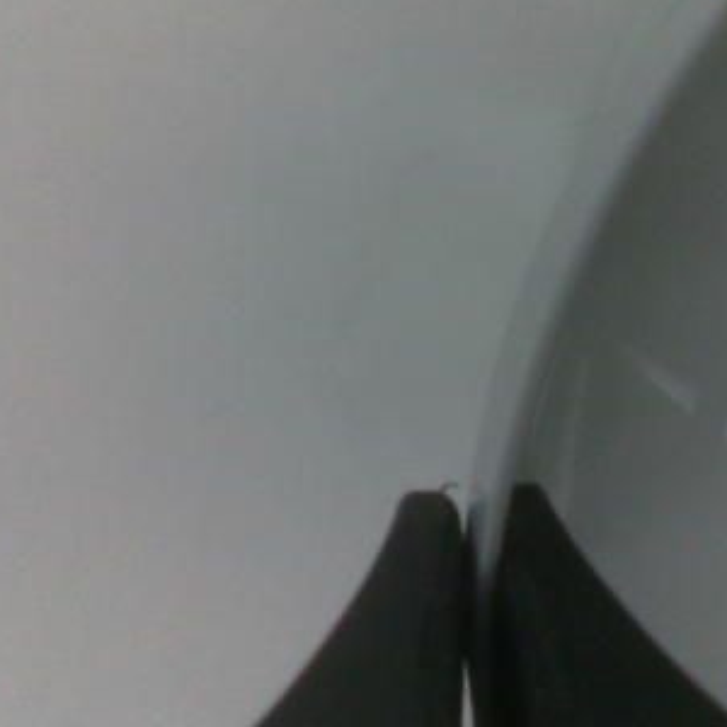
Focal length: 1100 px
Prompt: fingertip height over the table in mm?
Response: 182mm

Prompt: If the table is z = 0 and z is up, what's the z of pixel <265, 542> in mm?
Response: 0mm

